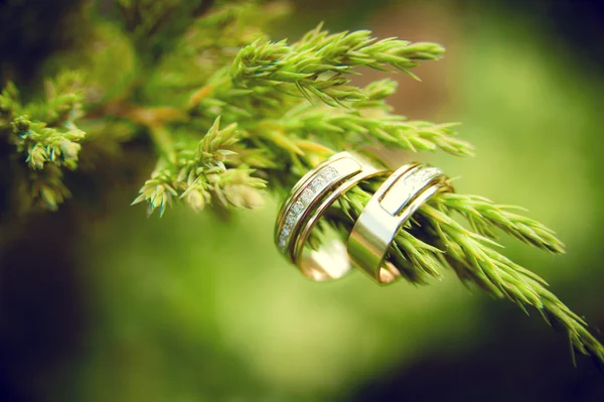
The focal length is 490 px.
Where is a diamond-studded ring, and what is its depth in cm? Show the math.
Location: (314, 209)
Opposite edges: (299, 268), (345, 152)
Apparent span = sqrt((345 - 299)^2 + (268 - 152)^2) = 125 px
True span ≈ 2.0 cm
Depth = focal length * true span / apparent span = 490 * 2.0 / 125 = 7.8 cm
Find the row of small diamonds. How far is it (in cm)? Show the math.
Location: (305, 203)
Opposite edges: (279, 248), (330, 166)
Apparent span = sqrt((330 - 279)^2 + (248 - 166)^2) = 97 px
True span ≈ 1.5 cm
Depth = focal length * true span / apparent span = 490 * 1.5 / 97 = 7.6 cm
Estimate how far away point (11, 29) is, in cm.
9.7
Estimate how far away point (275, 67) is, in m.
0.075
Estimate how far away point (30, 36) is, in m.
0.100
